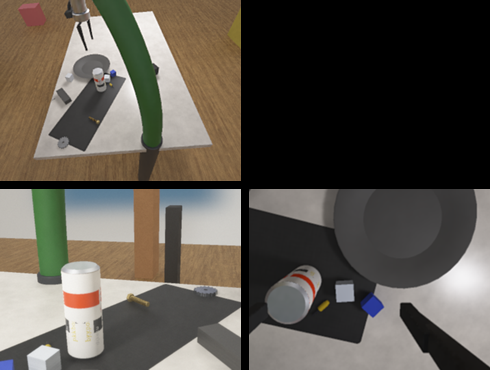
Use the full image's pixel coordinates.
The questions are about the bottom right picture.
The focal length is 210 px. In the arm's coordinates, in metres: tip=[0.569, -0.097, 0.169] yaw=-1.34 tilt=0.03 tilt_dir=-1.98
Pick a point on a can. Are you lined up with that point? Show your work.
Can: at (293, 295)
Where the gripper would land: (340, 260)
Gap right in the image ~ -0.053 m
Gap up in the image ~ -0.024 m
Image right, in the arm's axes = (cos(yaw), sin(yaw)) = (cos(-1.34), sin(-1.34)) = (0.229, -0.973)
Image up, in the arm's axes = (-sin(yaw), cos(yaw)) = (0.973, 0.229)
Move = gap right * image right + gap up * image up = -0.053 * (0.229, -0.973) + (-0.024) * (0.973, 0.229) = (-0.035, 0.046) m
Goal = tip + move = (0.569, -0.097) + (-0.035, 0.046) = (0.534, -0.051) m
Length of the move = sqrt((-0.035)**2 + 0.046**2) = 0.058 m
Lined up (within 0.02 m)? 0.058 >= 0.02, so no
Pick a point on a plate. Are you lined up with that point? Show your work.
Plate: at (405, 214)
Where the gripper would land: (340, 260)
Gap right in the image ~ 0.112 m
Gap up in the image ~ 0.082 m
Image right, in the arm's axes = (cos(yaw), sin(yaw)) = (cos(-1.34), sin(-1.34)) = (0.229, -0.973)
Image up, in the arm's axes = (-sin(yaw), cos(yaw)) = (0.973, 0.229)
Move = gap right * image right + gap up * image up = 0.112 * (0.229, -0.973) + 0.082 * (0.973, 0.229) = (0.105, -0.090) m
Goal = tip + move = (0.569, -0.097) + (0.105, -0.090) = (0.674, -0.187) m
Length of the move = sqrt(0.105**2 + (-0.090)**2) = 0.138 m
Lined up (within 0.02 m)? 0.138 >= 0.02, so no
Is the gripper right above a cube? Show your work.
Cube: at (344, 291)
Where the gripper would land: (340, 260)
Gap right in the image ~ 0.007 m
Gap up in the image ~ -0.049 m
Image right, in the arm's axes = (cos(yaw), sin(yaw)) = (cos(-1.34), sin(-1.34)) = (0.229, -0.973)
Image up, in the arm's axes = (-sin(yaw), cos(yaw)) = (0.973, 0.229)
Move = gap right * image right + gap up * image up = 0.007 * (0.229, -0.973) + (-0.049) * (0.973, 0.229) = (-0.046, -0.018) m
Goal = tip + move = (0.569, -0.097) + (-0.046, -0.018) = (0.523, -0.115) m
Length of the move = sqrt((-0.046)**2 + (-0.018)**2) = 0.049 m
Lined up (within 0.02 m)? 0.049 >= 0.02, so no
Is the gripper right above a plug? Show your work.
Plug: at (322, 307)
Where the gripper would land: (340, 260)
Gap right in the image ~ -0.034 m
Gap up in the image ~ -0.083 m
Image right, in the arm's axes = (cos(yaw), sin(yaw)) = (cos(-1.34), sin(-1.34)) = (0.229, -0.973)
Image up, in the arm's axes = (-sin(yaw), cos(yaw)) = (0.973, 0.229)
Move = gap right * image right + gap up * image up = -0.034 * (0.229, -0.973) + (-0.083) * (0.973, 0.229) = (-0.089, 0.014) m
Goal = tip + move = (0.569, -0.097) + (-0.089, 0.014) = (0.480, -0.083) m
Length of the move = sqrt((-0.089)**2 + 0.014**2) = 0.090 m
Lined up (within 0.02 m)? 0.090 >= 0.02, so no
